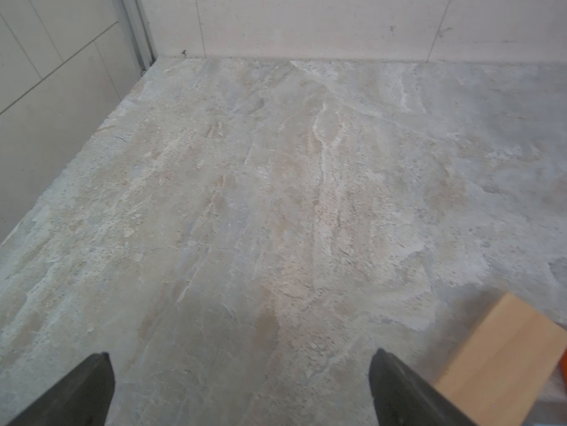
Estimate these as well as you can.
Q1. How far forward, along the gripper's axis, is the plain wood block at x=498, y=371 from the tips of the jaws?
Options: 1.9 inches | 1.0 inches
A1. 1.0 inches

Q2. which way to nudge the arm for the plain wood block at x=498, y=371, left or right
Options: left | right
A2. right

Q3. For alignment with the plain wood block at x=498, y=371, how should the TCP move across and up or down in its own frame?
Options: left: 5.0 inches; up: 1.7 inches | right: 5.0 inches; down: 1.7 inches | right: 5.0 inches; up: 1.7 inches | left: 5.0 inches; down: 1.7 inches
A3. right: 5.0 inches; down: 1.7 inches

